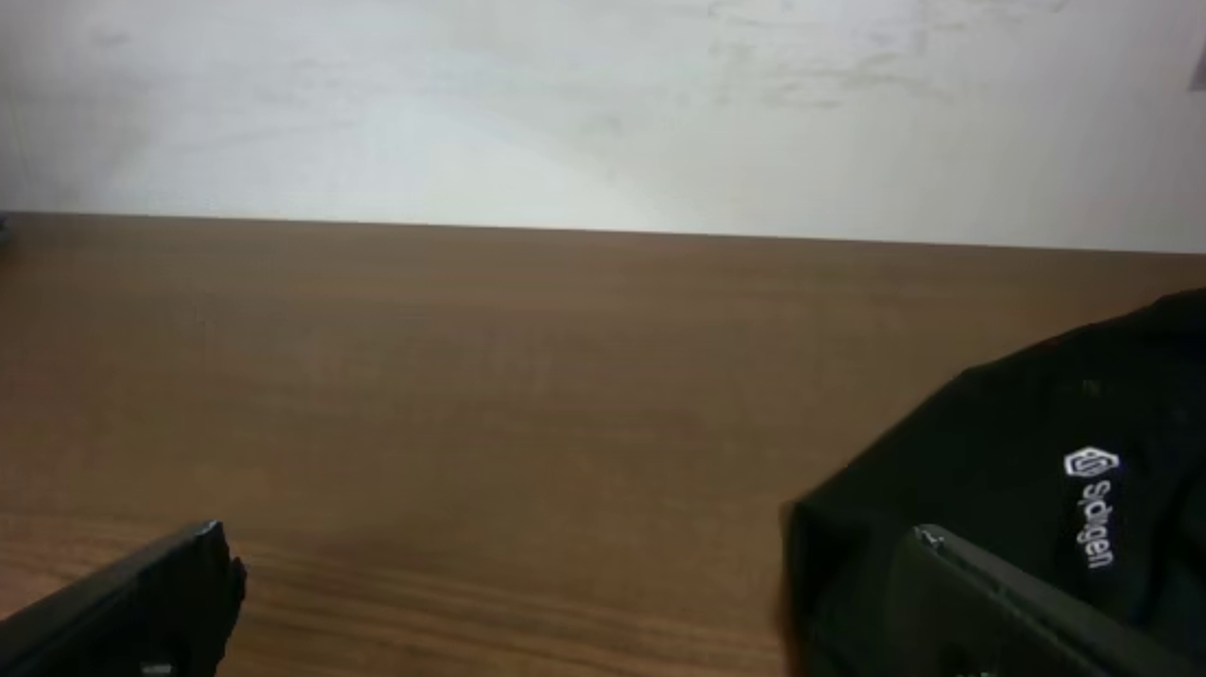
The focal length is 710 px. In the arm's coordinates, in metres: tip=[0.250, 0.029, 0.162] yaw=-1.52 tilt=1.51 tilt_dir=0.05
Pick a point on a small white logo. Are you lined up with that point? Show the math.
Small white logo: at (1089, 461)
Going straight down, the gripper lands: below the picture
Offset right in the picture: about 0.246 m
Offset up in the picture: about 0.197 m
Picture right, in the arm's axes = (cos(yaw), sin(yaw)) = (cos(-1.52), sin(-1.52)) = (0.051, -0.999)
Picture up, in the arm's axes = (-sin(yaw), cos(yaw)) = (0.999, 0.051)
Move = offset right * picture right + offset up * picture up = 0.246 * (0.051, -0.999) + 0.197 * (0.999, 0.051) = (0.209, -0.236) m
New position = tip + move = (0.250, 0.029) + (0.209, -0.236) = (0.459, -0.207) m
Distance to move = sqrt(0.209^2 + (-0.236)^2) = 0.315 m
Lined up (within 0.02 m)? 0.315 >= 0.02, so no
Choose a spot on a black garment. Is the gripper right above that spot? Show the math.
Black garment: at (1139, 389)
Going straight down, the gripper lands: below the picture
Offset right in the picture: about 0.298 m
Offset up in the picture: about 0.240 m
Picture right, in the arm's axes = (cos(yaw), sin(yaw)) = (cos(-1.52), sin(-1.52)) = (0.051, -0.999)
Picture up, in the arm's axes = (-sin(yaw), cos(yaw)) = (0.999, 0.051)
Move = offset right * picture right + offset up * picture up = 0.298 * (0.051, -0.999) + 0.240 * (0.999, 0.051) = (0.255, -0.285) m
New position = tip + move = (0.250, 0.029) + (0.255, -0.285) = (0.505, -0.256) m
Distance to move = sqrt(0.255^2 + (-0.285)^2) = 0.382 m
Lined up (within 0.02 m)? 0.382 >= 0.02, so no
